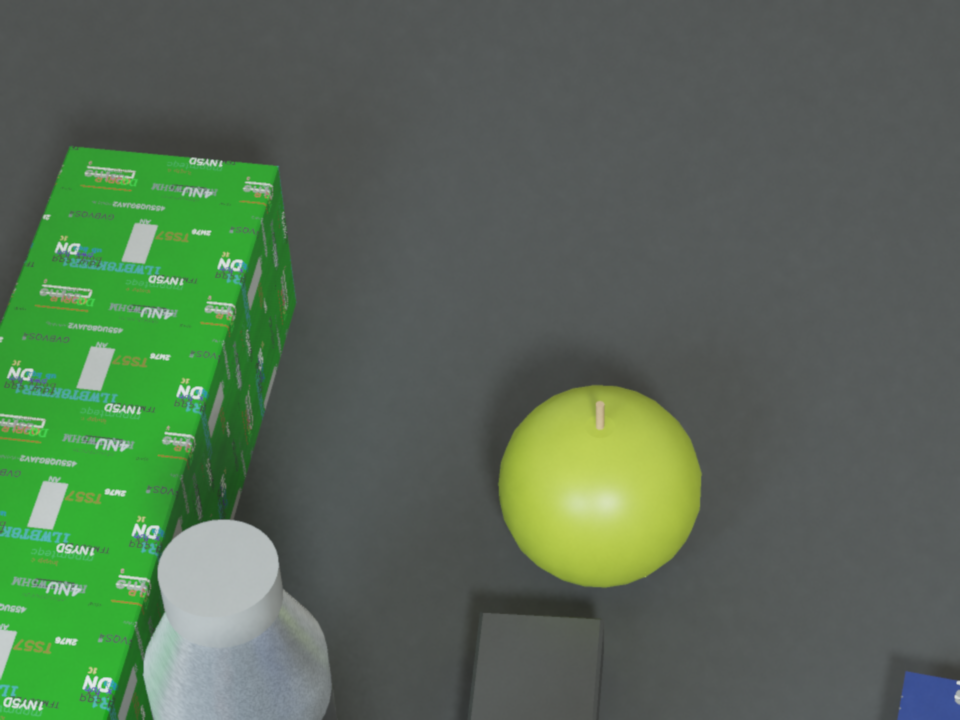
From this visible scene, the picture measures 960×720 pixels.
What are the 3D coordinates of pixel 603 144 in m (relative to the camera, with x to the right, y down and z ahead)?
(0.044, -0.077, 0.921)

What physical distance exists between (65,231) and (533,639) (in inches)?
7.79

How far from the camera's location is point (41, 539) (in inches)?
28.69

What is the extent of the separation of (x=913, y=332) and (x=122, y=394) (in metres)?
0.269

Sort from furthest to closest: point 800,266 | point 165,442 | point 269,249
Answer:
1. point 800,266
2. point 269,249
3. point 165,442

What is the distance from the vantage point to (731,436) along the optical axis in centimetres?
83.1

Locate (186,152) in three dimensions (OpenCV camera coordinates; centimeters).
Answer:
(-10.6, -7.5, 92.6)

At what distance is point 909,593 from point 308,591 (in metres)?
0.185

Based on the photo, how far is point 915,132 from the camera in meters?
0.920

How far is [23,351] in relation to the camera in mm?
776

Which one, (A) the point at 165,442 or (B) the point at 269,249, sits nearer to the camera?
(A) the point at 165,442

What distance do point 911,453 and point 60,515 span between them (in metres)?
0.274

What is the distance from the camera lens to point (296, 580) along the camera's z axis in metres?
0.799

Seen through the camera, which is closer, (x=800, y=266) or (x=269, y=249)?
(x=269, y=249)

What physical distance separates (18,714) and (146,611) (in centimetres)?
4.9

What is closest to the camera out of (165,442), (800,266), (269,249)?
(165,442)

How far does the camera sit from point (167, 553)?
641mm

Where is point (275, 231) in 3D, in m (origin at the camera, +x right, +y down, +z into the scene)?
(-0.066, -0.042, 0.831)

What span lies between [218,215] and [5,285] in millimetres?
112

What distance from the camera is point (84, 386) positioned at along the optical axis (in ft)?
2.513

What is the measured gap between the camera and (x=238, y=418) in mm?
807

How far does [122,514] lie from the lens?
73.4 centimetres
